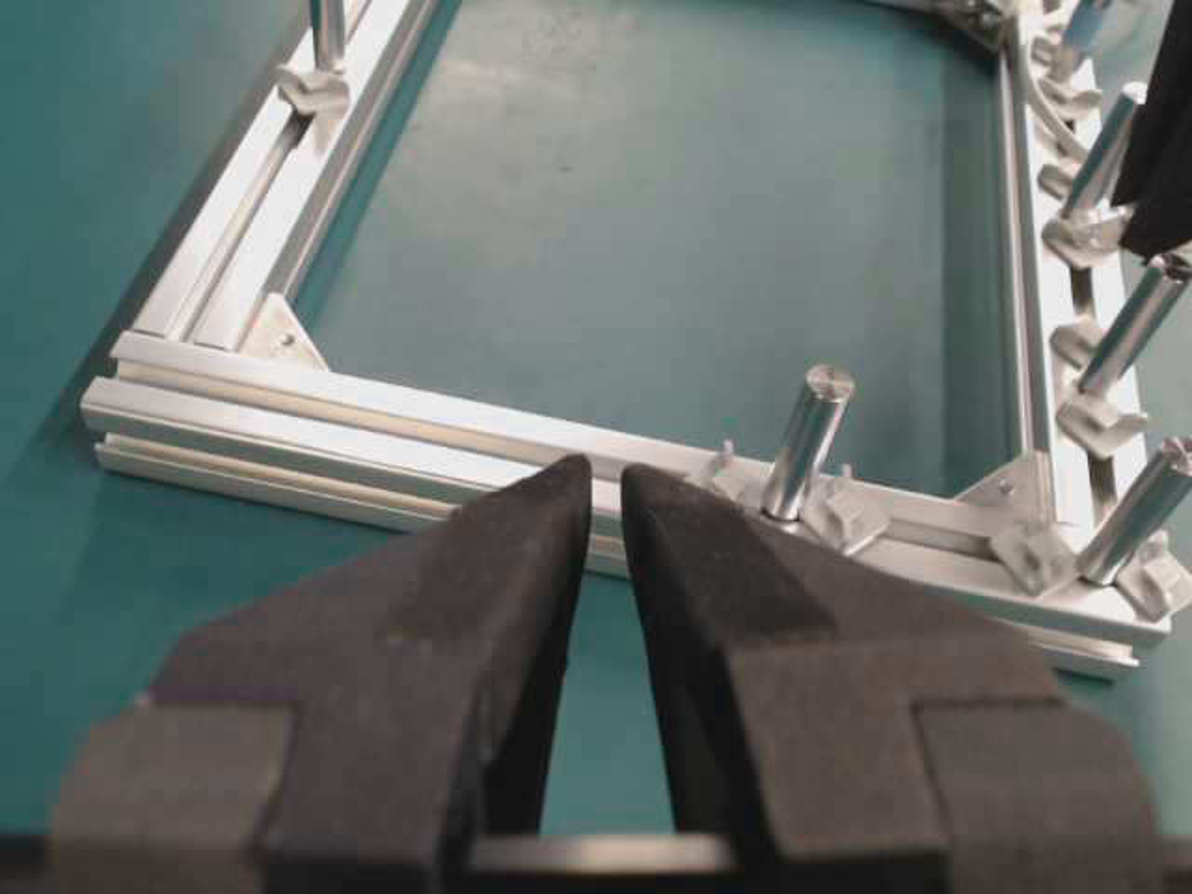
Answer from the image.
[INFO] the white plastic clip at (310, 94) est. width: 24 mm.
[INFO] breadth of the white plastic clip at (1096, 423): 22 mm.
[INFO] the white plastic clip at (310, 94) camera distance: 412 mm.
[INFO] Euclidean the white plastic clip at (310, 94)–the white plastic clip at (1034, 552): 280 mm.
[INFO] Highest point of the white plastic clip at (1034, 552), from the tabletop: 30 mm.
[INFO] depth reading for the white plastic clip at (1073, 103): 458 mm.
